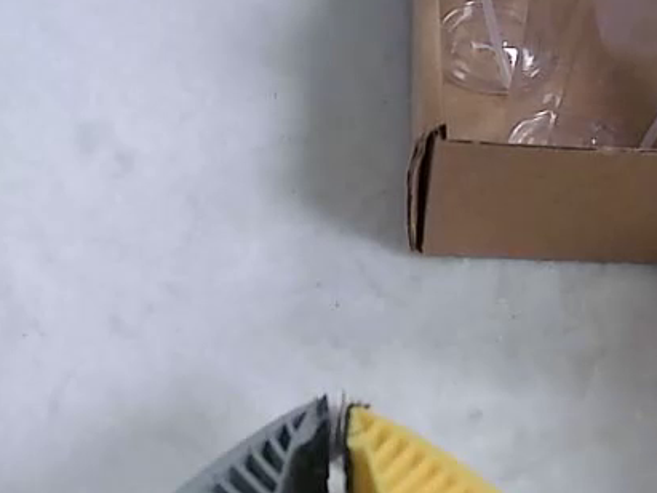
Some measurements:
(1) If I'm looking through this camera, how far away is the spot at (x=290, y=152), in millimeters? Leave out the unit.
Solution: 218
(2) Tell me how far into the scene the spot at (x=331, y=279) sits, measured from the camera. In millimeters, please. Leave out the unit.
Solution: 198
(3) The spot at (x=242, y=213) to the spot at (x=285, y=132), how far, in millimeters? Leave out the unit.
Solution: 30
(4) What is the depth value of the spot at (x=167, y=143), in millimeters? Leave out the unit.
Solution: 224
